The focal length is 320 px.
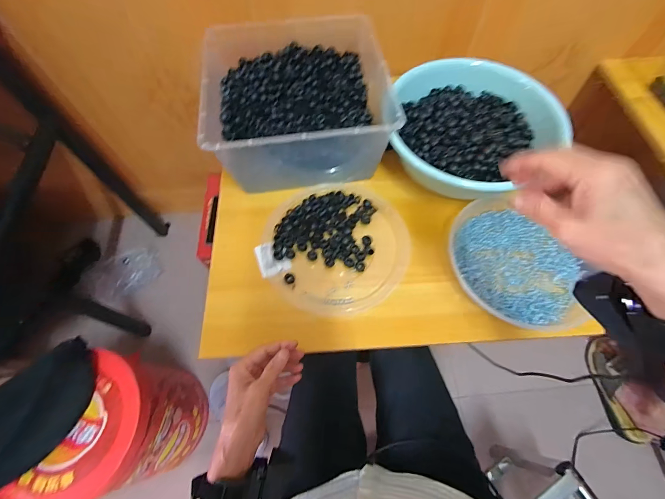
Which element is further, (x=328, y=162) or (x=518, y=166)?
(x=328, y=162)

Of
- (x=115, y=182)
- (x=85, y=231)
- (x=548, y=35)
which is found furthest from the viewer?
(x=85, y=231)

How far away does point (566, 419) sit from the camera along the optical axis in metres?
0.84

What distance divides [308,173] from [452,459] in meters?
0.48

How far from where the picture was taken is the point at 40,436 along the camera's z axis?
0.52m

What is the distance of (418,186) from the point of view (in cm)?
58.2

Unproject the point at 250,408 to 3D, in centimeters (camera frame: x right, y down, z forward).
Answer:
(-9.0, 17.4, 34.7)

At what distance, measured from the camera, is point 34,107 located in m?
0.64

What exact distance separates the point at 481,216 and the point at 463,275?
0.12 meters

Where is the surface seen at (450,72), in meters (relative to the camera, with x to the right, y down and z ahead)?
(0.225, -0.337, 0.598)

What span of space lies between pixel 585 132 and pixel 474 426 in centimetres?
87.2

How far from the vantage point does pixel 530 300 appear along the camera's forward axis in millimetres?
471

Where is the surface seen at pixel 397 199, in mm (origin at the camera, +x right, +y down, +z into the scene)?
(117, -90, 572)

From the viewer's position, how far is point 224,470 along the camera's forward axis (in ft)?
1.05

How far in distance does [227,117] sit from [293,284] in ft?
1.01

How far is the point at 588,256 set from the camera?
22.9 centimetres

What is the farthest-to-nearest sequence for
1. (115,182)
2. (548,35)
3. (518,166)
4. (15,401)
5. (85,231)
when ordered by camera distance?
(85,231)
(115,182)
(548,35)
(15,401)
(518,166)

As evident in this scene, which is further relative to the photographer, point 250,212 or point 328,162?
point 250,212

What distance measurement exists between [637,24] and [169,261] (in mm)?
1322

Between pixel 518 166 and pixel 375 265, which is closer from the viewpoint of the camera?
pixel 518 166

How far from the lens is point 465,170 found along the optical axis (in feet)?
1.69

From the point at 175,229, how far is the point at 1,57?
2.094 feet

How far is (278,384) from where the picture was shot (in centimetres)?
40.1
